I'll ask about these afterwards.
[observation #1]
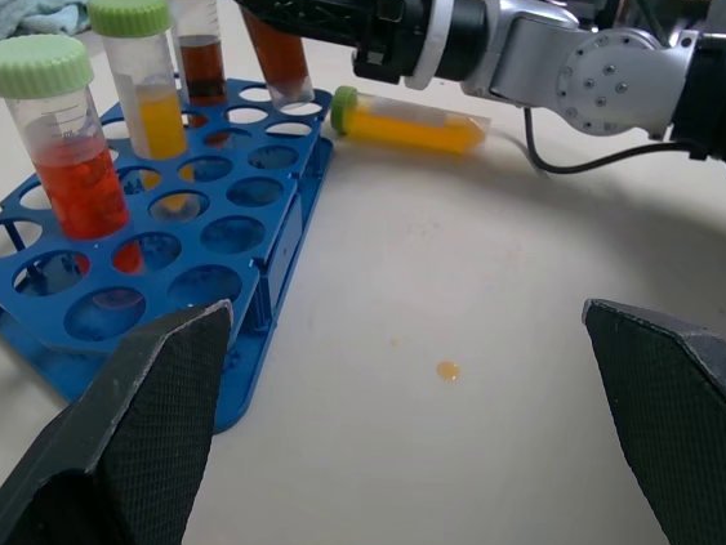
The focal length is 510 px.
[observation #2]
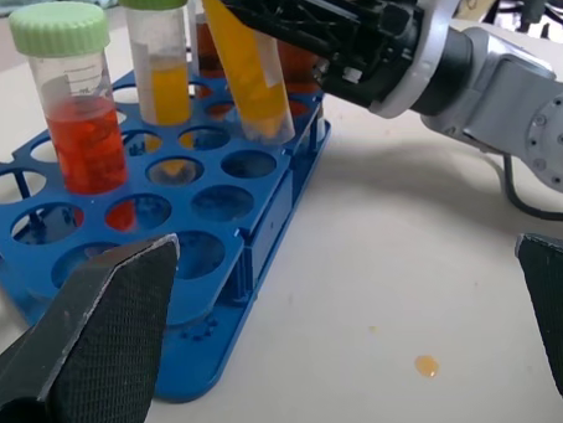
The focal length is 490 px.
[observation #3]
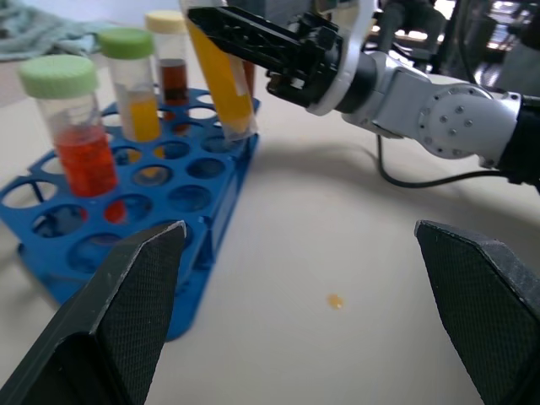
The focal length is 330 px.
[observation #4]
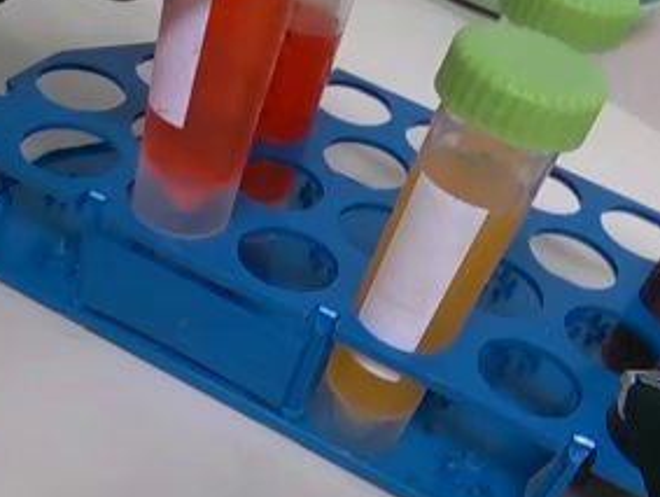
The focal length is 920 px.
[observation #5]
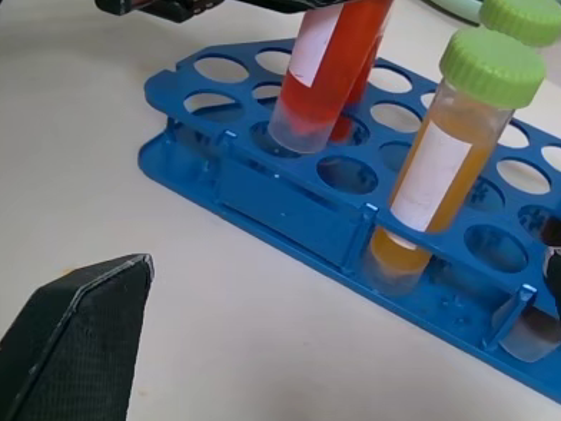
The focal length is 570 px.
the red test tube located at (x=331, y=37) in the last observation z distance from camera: 21.3 centimeters
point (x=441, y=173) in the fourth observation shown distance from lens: 20.5 centimeters
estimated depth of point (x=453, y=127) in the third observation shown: 25.8 centimeters
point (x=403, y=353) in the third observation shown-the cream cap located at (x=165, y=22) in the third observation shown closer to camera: Point (x=403, y=353) in the third observation shown
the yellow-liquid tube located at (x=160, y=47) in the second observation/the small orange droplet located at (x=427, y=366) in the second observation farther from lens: The yellow-liquid tube
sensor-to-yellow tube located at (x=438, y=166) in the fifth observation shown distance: 20.3 centimeters
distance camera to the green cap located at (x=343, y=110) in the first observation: 37.6 centimeters
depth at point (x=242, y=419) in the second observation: 18.2 centimeters
